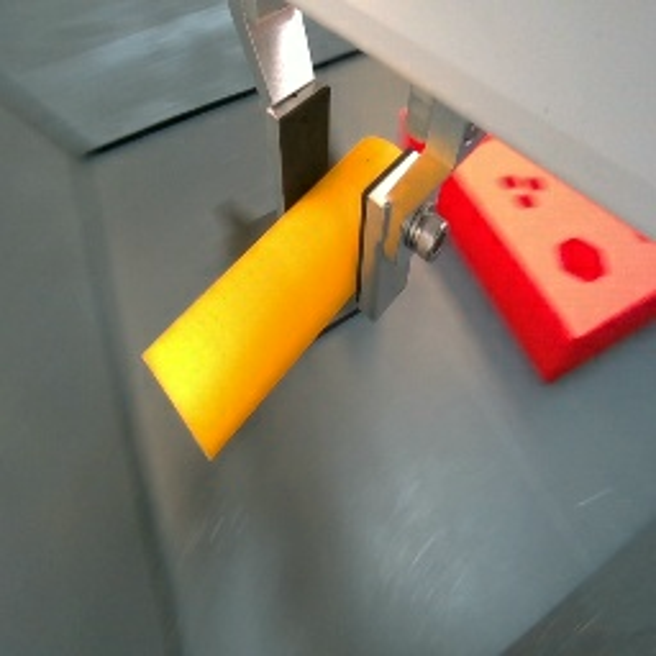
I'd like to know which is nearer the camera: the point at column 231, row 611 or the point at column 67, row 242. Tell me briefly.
The point at column 231, row 611, I think.
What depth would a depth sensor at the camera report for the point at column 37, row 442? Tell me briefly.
Looks like 25.4 cm.
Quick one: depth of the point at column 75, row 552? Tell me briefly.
Estimated at 23.2 cm.
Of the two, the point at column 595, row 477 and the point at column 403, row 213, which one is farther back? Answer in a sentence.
The point at column 595, row 477, it's more distant.
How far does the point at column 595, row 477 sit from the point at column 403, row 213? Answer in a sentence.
It's about 25.5 cm.
